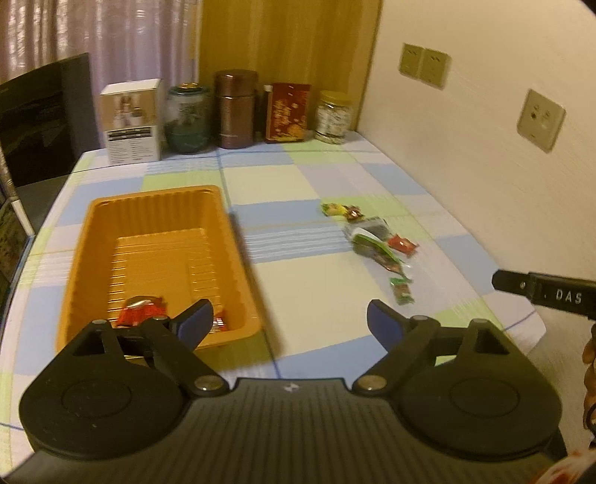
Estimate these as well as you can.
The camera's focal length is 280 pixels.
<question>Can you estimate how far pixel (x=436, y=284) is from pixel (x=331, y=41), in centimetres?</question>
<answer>68.5 cm</answer>
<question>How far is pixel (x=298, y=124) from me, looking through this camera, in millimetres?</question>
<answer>699 mm</answer>
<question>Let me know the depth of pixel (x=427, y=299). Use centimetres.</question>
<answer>37.0 cm</answer>
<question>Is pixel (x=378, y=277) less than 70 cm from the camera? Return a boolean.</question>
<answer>true</answer>
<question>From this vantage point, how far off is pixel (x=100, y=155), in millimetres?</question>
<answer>594 mm</answer>
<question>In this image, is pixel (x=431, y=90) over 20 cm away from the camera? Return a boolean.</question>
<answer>true</answer>
